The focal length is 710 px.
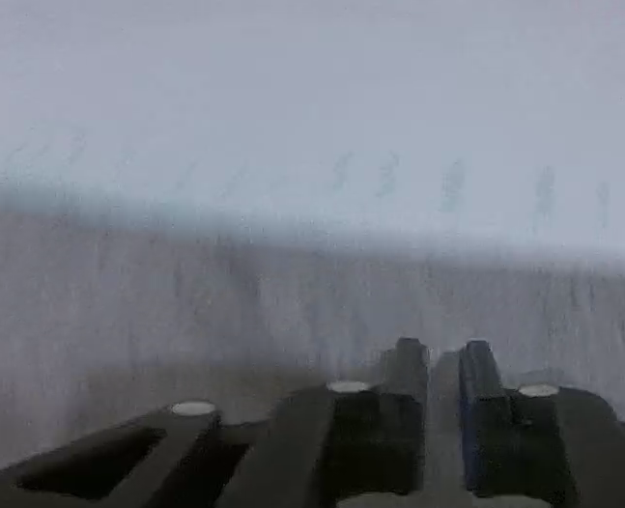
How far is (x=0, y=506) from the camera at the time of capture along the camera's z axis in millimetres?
66

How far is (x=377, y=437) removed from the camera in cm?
9.6

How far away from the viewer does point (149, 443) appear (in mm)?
85

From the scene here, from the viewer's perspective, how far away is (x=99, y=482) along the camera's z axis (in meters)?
0.079

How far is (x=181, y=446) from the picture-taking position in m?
0.081
